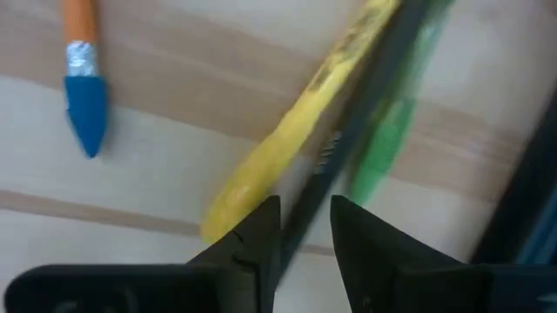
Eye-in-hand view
If the yellow pen at pixel <258, 173> were packed so it is in the same image column as the green pen at pixel <392, 117>, would that mean pushing it left? Answer: No
Scanning this photo from top to bottom, which of the green pen at pixel <392, 117> or the yellow pen at pixel <258, 173> do you reach last? Answer: The yellow pen
Which side edge of the image is the green pen at pixel <392, 117> not nearer to than the yellow pen at pixel <258, 173>, right or left? Answer: Left
